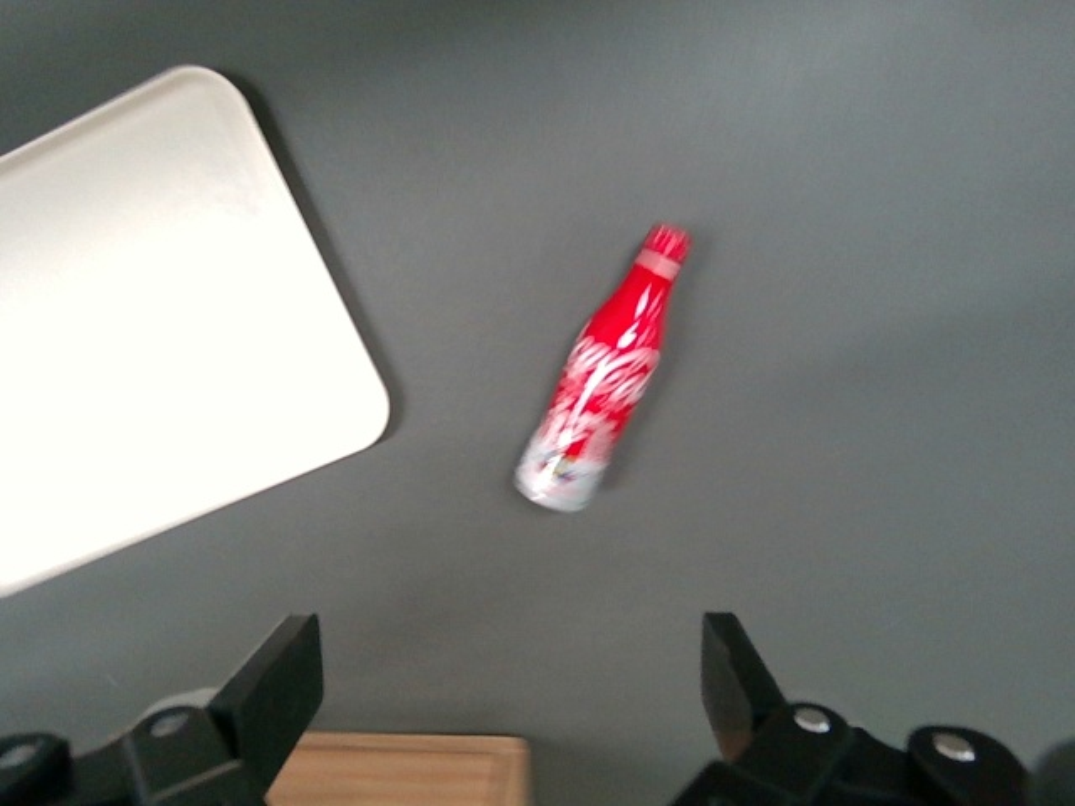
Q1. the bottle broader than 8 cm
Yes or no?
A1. no

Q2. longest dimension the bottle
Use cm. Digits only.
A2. 19.2

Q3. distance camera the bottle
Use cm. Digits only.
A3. 39.5

